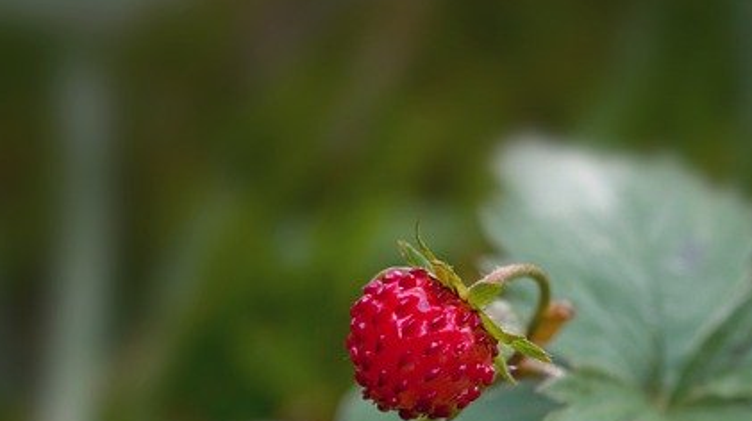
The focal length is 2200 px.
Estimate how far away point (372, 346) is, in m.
0.16
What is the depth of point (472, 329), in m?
0.16
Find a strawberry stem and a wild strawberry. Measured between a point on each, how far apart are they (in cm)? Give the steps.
Strawberry stem: pixel (524, 273), depth: about 16.4 cm
Wild strawberry: pixel (418, 346), depth: about 15.7 cm
Offset across the image: about 0.9 cm
Depth offset = 16.4 - 15.7 = 0.7 cm
Straight-line distance = sqrt(offset across the image^2 + depth offset^2) = sqrt(0.9^2 + 0.7^2) = 1.1 cm
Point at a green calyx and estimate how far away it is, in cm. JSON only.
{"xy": [486, 298], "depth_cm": 16.0}
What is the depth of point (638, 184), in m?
0.21
